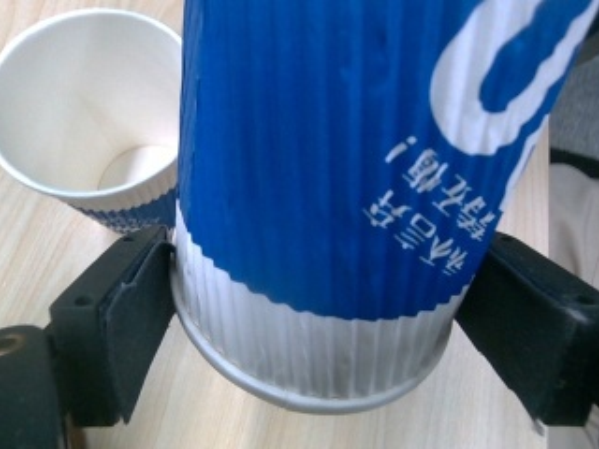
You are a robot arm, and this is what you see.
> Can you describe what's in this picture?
A black gripper holds a blue and white ridged paper cup up close, with another paper cup standing on a light wood surface behind it.
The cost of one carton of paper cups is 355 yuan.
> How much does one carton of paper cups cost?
355 yuan
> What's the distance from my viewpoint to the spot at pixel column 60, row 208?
0.217 m
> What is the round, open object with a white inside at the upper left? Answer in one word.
Cup
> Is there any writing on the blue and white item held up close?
Yes, there is white writing on it.
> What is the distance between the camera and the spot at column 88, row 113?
0.193 m
